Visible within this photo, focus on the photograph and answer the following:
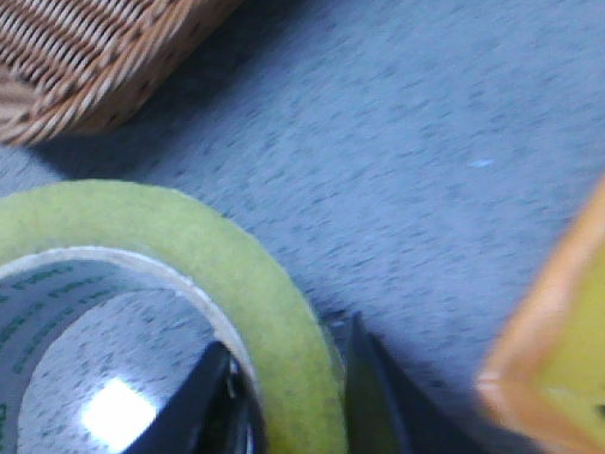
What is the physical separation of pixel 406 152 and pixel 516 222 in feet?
0.184

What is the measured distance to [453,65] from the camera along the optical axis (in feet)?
0.943

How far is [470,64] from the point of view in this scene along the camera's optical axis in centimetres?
28.6

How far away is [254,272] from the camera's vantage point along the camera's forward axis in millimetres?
105

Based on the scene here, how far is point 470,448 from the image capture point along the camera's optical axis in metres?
0.076

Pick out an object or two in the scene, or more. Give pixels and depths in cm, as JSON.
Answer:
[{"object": "tape", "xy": [250, 296], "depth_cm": 10.4}]

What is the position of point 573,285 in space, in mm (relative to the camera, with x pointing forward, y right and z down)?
(174, 78, 17)

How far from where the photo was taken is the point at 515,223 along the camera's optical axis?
0.824 feet

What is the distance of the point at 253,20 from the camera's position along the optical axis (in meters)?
0.311

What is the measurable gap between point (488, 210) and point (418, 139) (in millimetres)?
45

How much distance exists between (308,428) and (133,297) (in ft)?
0.565

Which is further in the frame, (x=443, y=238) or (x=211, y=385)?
(x=443, y=238)

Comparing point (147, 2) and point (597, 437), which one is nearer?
point (597, 437)

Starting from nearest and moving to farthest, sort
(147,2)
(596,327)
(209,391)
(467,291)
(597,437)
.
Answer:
1. (209,391)
2. (597,437)
3. (596,327)
4. (467,291)
5. (147,2)

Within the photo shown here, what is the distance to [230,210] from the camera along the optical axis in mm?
267

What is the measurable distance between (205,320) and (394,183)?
102 mm

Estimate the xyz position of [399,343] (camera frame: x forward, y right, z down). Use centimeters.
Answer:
(23.6, 3.8, 4.6)

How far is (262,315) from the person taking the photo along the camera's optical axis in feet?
0.338
